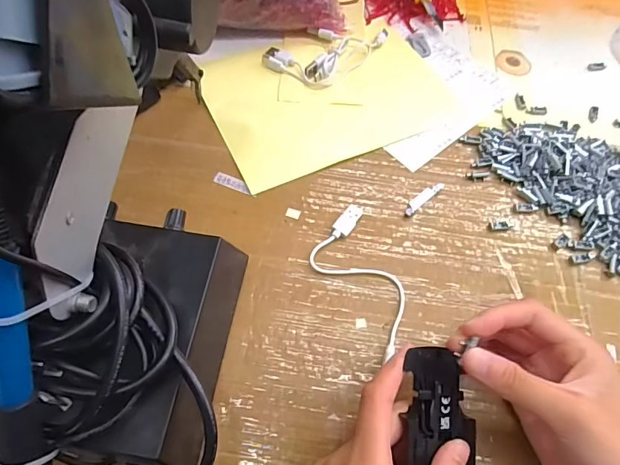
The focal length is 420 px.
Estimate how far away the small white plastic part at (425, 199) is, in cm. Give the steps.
Endpoints: (404, 215), (442, 183)
True size ≈ 4.0 cm
Apparent size = √((442 - 404)² + (215 - 183)²) = 50 px
Depth = focal length × true size / apparent size = 420 × 4.0 / 50 = 33.6 cm
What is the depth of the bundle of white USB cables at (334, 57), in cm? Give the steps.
Endpoints: (271, 70), (387, 29)
True size ≈ 12.1 cm
Apparent size = √((387 - 271)² + (70 - 29)²) = 123 px
Depth = focal length × true size / apparent size = 420 × 12.1 / 123 = 41.3 cm
